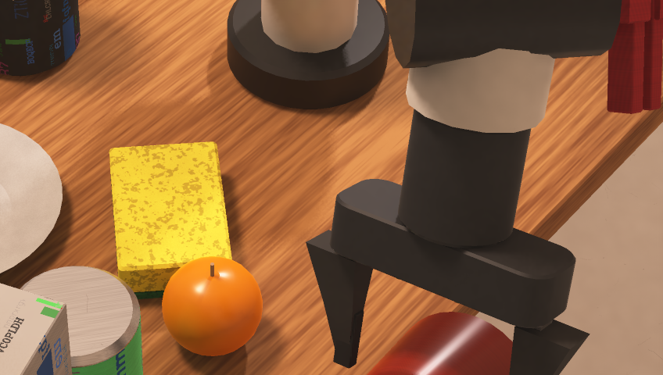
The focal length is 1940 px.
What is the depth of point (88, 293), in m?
1.088
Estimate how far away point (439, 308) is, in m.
1.236
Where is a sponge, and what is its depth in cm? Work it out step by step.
Pixel: (166, 212)
Edge pixels: (114, 224), (225, 216)
Span in the image = √((225 − 114)² + (224 − 216)²) = 111 px
Physical span ≈ 7.1 cm
Distance = focal length × physical span / span in the image = 1940 × 7.1 / 111 = 124.1 cm
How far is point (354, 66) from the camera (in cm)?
134.3
